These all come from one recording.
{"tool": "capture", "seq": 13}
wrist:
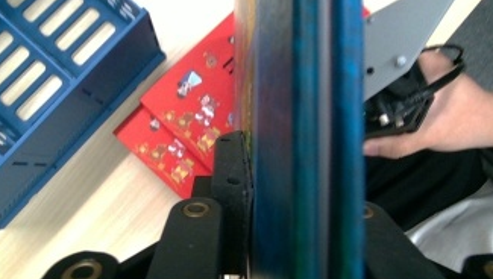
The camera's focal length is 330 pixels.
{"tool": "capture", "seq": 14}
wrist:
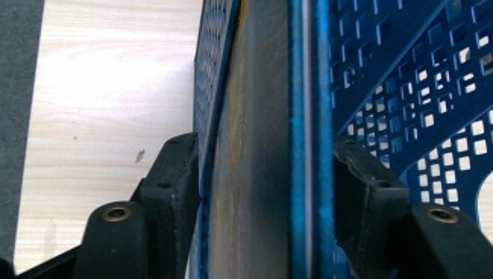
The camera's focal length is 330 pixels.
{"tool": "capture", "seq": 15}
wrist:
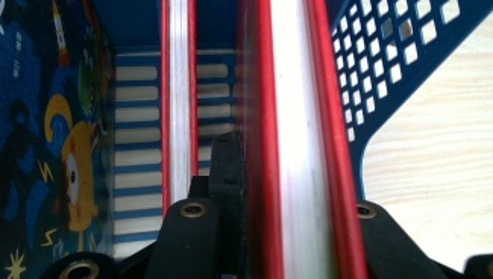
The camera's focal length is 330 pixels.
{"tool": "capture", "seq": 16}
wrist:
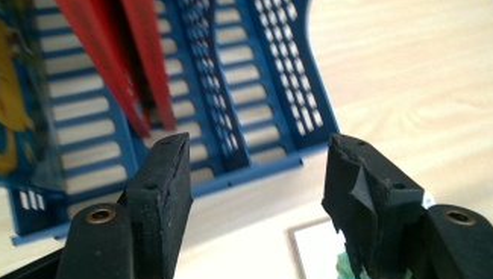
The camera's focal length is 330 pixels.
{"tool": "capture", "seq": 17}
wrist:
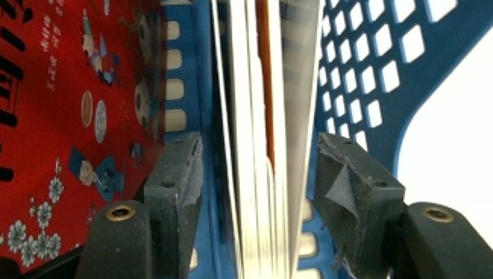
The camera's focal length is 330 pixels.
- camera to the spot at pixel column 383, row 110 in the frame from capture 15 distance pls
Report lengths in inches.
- 10.3 inches
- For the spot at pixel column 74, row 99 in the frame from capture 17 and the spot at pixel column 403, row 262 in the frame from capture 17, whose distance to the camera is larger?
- the spot at pixel column 74, row 99 in the frame from capture 17
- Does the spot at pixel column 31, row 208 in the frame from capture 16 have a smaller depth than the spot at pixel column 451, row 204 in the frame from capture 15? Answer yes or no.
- yes
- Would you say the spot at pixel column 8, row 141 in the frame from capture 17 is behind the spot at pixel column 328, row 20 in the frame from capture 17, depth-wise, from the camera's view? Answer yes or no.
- no
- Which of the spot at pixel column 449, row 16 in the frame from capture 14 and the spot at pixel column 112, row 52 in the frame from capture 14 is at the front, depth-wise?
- the spot at pixel column 449, row 16 in the frame from capture 14
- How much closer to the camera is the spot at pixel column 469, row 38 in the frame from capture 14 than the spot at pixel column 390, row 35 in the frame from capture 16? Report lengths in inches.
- 8.5 inches
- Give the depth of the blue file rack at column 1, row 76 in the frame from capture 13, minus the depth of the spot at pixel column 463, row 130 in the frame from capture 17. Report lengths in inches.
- 3.2 inches
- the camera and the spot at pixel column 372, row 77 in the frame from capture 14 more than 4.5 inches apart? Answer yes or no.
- yes
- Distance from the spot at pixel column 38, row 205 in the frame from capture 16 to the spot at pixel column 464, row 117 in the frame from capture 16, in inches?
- 19.4 inches
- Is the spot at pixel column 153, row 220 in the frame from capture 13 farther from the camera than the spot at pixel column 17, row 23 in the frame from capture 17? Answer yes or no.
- yes
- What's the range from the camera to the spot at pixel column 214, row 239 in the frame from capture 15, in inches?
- 2.6 inches
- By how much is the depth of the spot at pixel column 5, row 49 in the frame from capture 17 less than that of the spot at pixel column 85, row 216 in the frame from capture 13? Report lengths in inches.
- 10.3 inches
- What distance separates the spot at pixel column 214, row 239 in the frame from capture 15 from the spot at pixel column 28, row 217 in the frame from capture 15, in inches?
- 5.3 inches
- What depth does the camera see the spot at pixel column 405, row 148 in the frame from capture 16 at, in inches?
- 15.9 inches
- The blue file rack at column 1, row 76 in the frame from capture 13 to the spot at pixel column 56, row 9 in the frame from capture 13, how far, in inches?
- 3.7 inches
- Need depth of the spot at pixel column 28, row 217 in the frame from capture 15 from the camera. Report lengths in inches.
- 6.1 inches
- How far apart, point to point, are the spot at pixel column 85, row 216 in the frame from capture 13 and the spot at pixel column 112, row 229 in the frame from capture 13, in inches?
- 1.3 inches
